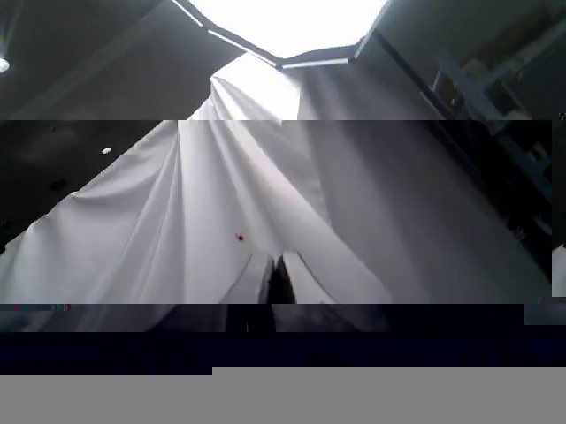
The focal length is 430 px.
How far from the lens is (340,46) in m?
0.937

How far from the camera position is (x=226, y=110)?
1.039m

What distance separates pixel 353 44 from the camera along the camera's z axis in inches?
35.68

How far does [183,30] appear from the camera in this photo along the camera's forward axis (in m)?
2.553

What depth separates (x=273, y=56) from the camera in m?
1.126

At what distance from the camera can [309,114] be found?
1.064 metres

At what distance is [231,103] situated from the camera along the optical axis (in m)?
1.046
